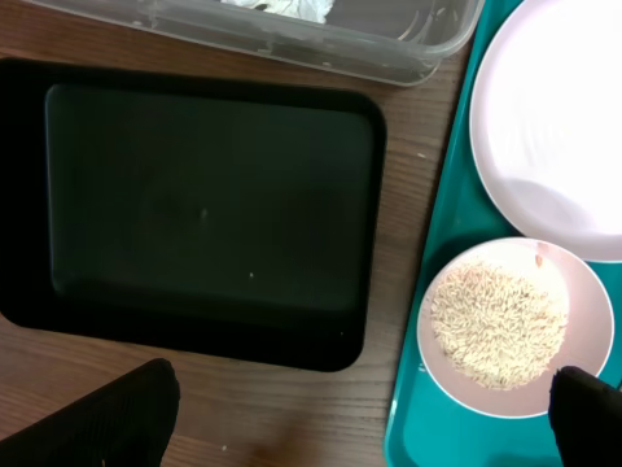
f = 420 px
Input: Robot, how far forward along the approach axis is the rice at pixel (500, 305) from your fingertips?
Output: ~0.172 m.
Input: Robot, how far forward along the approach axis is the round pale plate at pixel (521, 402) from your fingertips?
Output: ~0.131 m.
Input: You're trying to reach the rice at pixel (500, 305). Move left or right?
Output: Right.
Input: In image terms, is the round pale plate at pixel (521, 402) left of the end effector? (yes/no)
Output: No.
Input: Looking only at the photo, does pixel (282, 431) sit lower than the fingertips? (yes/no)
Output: Yes.
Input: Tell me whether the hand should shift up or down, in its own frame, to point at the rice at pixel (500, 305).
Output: Down.
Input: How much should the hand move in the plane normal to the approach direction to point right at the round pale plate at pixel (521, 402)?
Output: Right: 0.104 m; down: 0.151 m.
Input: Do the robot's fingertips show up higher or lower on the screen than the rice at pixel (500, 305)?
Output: Lower.
